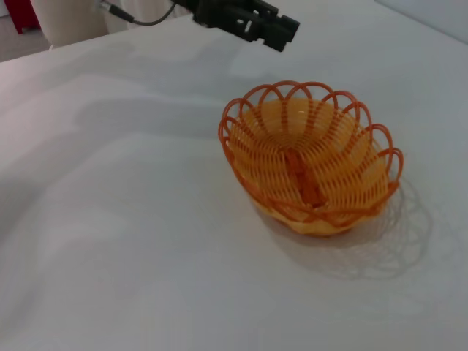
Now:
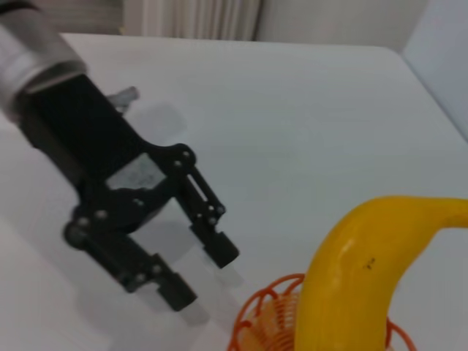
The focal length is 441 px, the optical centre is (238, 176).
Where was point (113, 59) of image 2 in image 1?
[110, 50]
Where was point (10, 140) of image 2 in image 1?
[51, 106]
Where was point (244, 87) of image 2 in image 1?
[211, 37]
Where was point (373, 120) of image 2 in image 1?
[316, 25]
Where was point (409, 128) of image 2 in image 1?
[346, 21]
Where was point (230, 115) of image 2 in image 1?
[204, 53]
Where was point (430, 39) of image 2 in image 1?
out of view
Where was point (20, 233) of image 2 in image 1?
[73, 144]
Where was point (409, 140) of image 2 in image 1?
[348, 27]
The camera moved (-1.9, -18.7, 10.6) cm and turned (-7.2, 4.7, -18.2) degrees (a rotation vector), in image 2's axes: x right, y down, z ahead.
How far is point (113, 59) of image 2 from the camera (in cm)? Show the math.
Match in image 1: (110, 50)
Lens distortion: small
Corrected for the turn = (110, 50) rotated by (7.2, -4.7, 18.2) degrees = (122, -59)
Disparity in y = -59 - 59 = -118 px
Pixels from centre = -59 - 176 = -235 px
Depth = (focal length · move down - pixels from centre · move ahead) / disparity = (441 · (-18.7) - (-235) · 10.6) / (-118) = (-8246.7 - (-2491)) / (-118) = -5755.7 / (-118) = 48.8 cm
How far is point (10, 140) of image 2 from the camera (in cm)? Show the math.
Match in image 1: (51, 106)
Lens distortion: small
Corrected for the turn = (51, 106) rotated by (7.2, -4.7, 18.2) degrees = (42, -21)
Disparity in y = -21 - 140 = -161 px
Pixels from centre = -21 - 176 = -197 px
Depth = (focal length · move down - pixels from centre · move ahead) / disparity = (441 · (-18.7) - (-197) · 10.6) / (-161) = (-8246.7 - (-2088.2)) / (-161) = -6158.5 / (-161) = 38.3 cm
